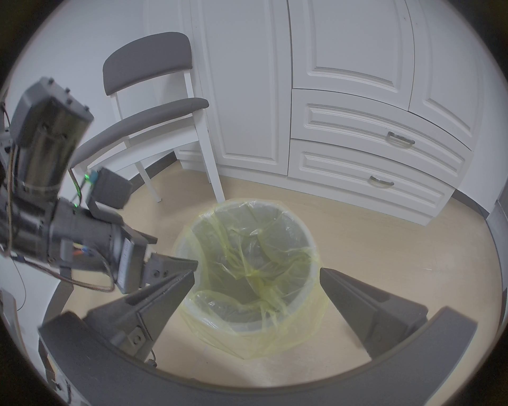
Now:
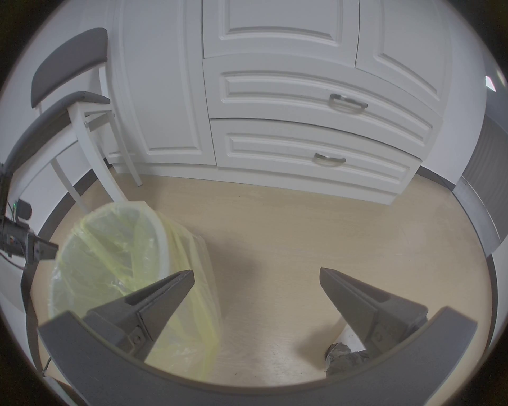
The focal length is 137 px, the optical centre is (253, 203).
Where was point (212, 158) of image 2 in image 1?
[284, 170]
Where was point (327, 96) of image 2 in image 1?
[385, 133]
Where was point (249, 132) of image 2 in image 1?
[321, 153]
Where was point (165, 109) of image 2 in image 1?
[250, 123]
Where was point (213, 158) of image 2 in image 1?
[285, 170]
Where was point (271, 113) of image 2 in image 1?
[341, 141]
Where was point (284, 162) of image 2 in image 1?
[345, 180]
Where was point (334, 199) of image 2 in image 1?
[380, 215]
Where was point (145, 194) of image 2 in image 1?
hidden
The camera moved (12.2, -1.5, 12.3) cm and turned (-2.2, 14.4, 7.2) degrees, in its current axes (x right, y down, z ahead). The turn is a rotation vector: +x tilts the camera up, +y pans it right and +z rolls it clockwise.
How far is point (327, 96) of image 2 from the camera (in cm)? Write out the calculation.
Match in image 1: (385, 133)
Lens distortion: too large to triangulate
Depth ~ 27.7 cm
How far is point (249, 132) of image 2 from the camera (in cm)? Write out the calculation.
Match in image 1: (321, 153)
Lens distortion: too large to triangulate
Depth ~ 40.3 cm
